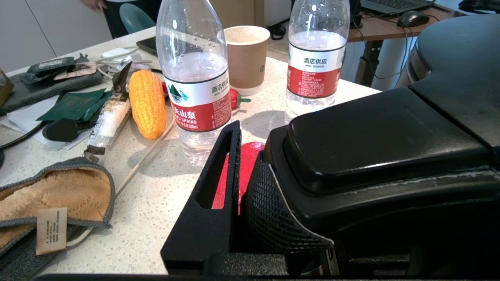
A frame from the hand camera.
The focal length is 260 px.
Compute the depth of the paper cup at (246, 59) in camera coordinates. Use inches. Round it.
Roughly 15 in from the viewpoint.
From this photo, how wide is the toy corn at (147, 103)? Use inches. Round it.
2 in wide.
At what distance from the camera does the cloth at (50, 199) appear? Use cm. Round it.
Maybe 23 cm.
